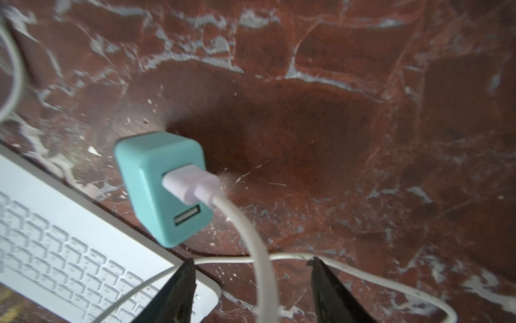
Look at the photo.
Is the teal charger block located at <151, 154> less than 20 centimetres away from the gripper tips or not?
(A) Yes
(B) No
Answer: A
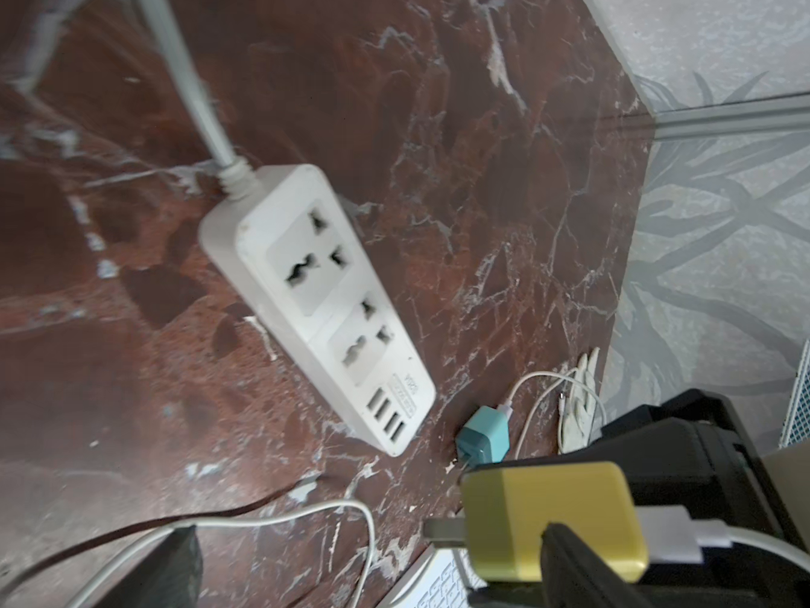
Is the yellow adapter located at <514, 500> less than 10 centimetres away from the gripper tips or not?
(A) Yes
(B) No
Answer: A
